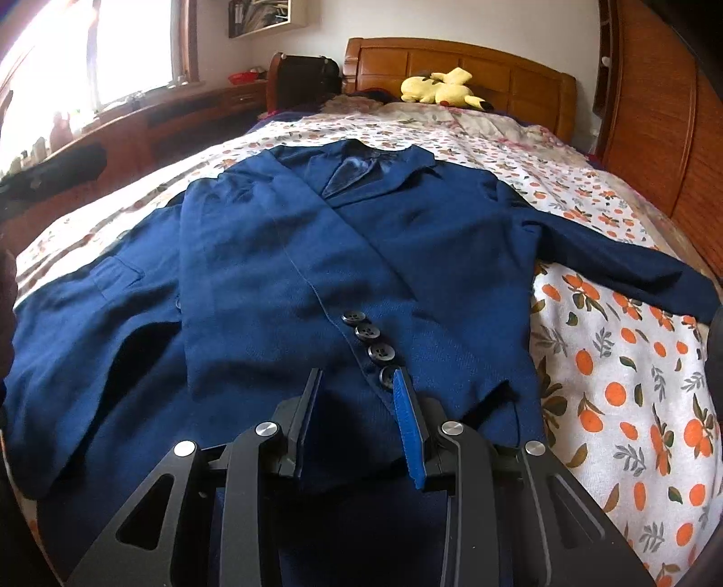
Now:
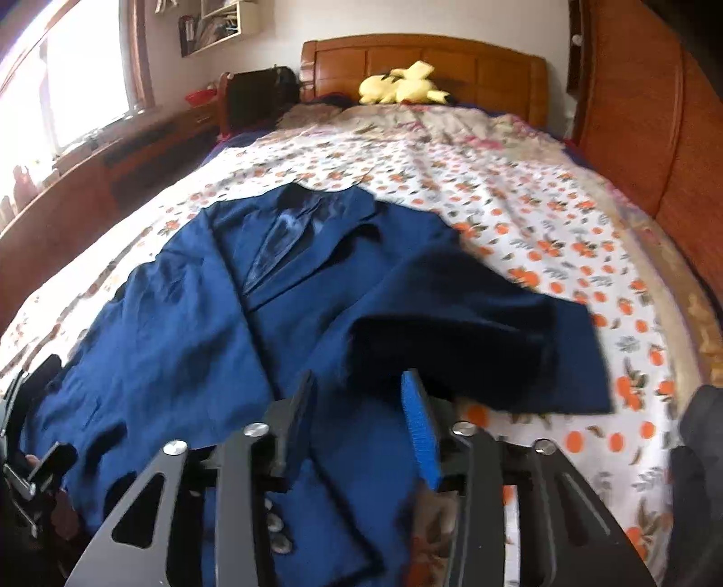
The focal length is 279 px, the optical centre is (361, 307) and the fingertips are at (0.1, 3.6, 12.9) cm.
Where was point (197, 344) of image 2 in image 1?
[278, 218]
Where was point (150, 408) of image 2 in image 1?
[216, 262]
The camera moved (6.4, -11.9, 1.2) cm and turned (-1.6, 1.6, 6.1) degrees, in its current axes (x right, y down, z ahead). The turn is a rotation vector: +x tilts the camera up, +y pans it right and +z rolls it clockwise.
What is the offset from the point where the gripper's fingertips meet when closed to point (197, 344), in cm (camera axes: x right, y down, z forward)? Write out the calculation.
In image 1: (278, 218)
Lens distortion: too large to triangulate
Estimated depth ≈ 23.6 cm
Right of the camera ≈ -15.9 cm
Down from the camera ≈ 3.6 cm
From the fingertips = (right, down, depth) - fingertips = (-15.9, 3.6, 23.6) - (0.1, 3.6, 12.9) = (-16.0, 0.0, 10.7) cm
Would the fingertips close on that exact spot? no
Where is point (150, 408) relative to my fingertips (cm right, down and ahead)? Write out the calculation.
In image 1: (216, 262)
Lens distortion: too large to triangulate
Estimated depth ≈ 18.4 cm
Right of the camera ≈ -18.9 cm
Down from the camera ≈ 9.1 cm
From the fingertips = (right, down, depth) - fingertips = (-18.9, 9.1, 18.4) - (0.1, 3.6, 12.9) = (-19.0, 5.5, 5.5) cm
Would the fingertips close on that exact spot? no
